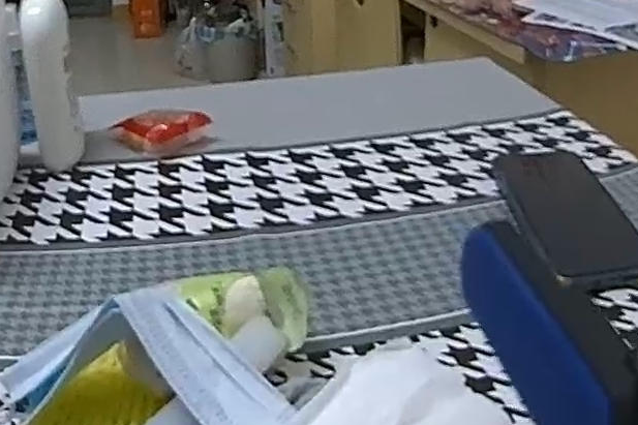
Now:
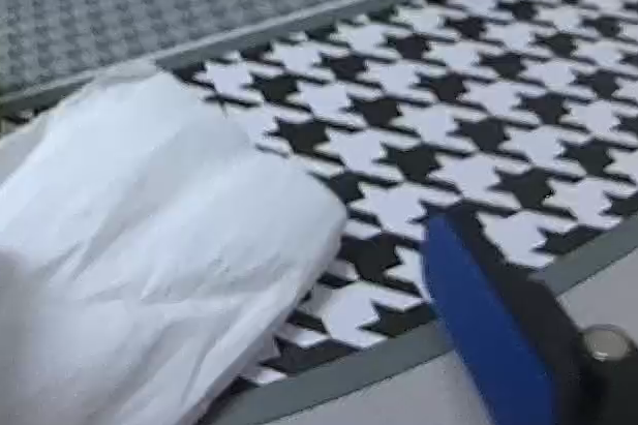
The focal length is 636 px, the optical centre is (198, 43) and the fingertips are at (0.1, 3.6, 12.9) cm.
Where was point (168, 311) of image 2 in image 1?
out of view
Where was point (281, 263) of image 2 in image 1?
out of view
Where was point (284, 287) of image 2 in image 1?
out of view
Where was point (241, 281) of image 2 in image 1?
out of view
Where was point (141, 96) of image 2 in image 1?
[406, 358]
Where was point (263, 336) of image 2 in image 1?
out of view
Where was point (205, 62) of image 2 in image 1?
[418, 335]
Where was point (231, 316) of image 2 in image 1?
out of view
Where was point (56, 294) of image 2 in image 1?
out of view
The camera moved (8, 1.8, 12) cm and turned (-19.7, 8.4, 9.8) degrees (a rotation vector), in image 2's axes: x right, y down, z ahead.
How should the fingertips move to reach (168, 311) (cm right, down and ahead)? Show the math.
Match in image 1: out of view, so can't triangulate
Depth ≈ 11.8 cm
Right of the camera ≈ -0.6 cm
Down from the camera ≈ 5.3 cm
From the fingertips = (right, down, depth) - fingertips = (-0.6, 5.3, 11.8) - (0.1, 3.6, 12.9) = (-0.7, 1.7, -1.1) cm
Between the fingers? maybe
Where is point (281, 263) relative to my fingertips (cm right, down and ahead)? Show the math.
Match in image 1: out of view, so can't triangulate
Depth ≈ 12.8 cm
Right of the camera ≈ 1.8 cm
Down from the camera ≈ 4.6 cm
From the fingertips = (right, down, depth) - fingertips = (1.8, 4.6, 12.8) - (0.1, 3.6, 12.9) = (1.7, 1.0, -0.1) cm
Between the fingers? yes
